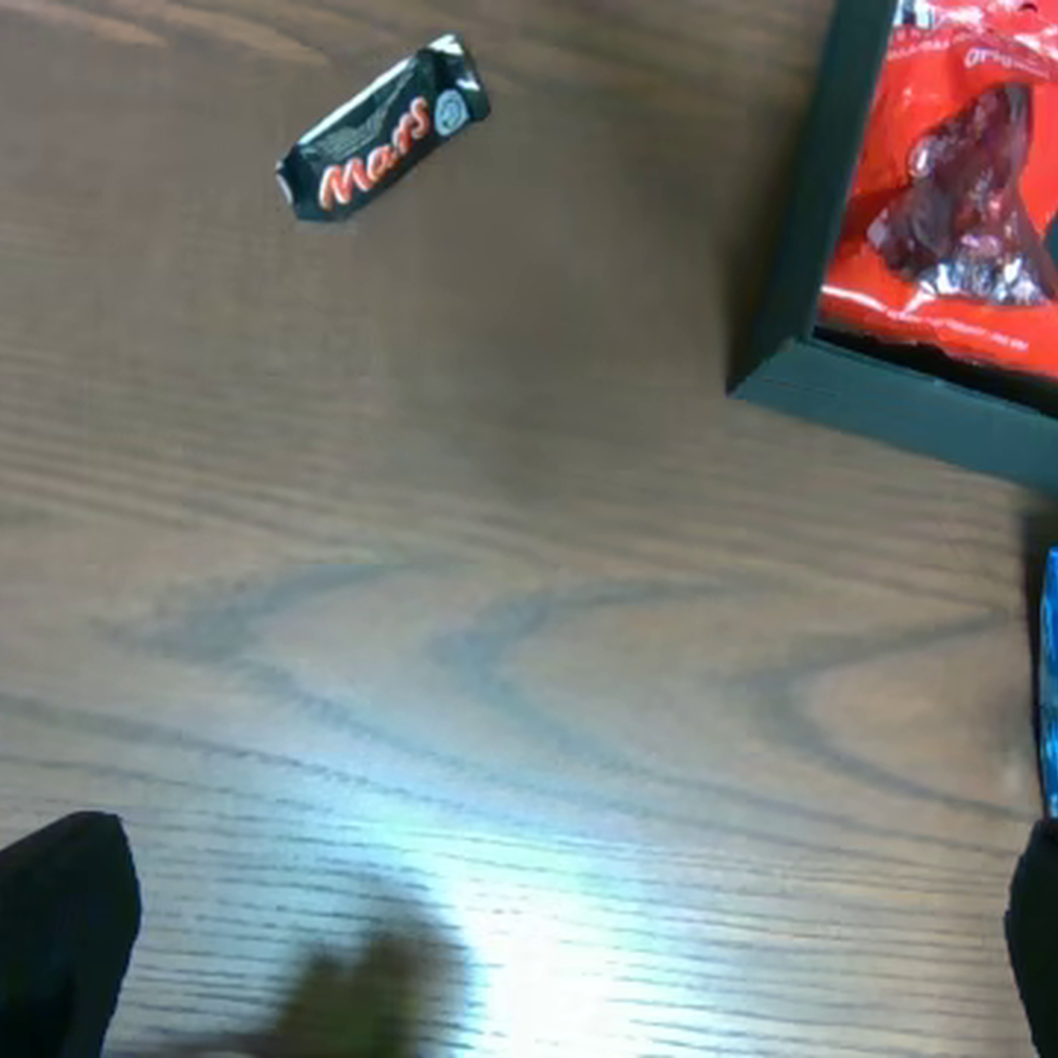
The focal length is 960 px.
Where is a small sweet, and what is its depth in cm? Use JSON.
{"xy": [386, 130], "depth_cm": 33.4}
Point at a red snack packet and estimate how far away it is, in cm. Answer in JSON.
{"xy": [1018, 77], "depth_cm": 32.6}
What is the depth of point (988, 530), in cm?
36.3
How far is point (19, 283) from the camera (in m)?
0.344
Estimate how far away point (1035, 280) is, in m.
0.322
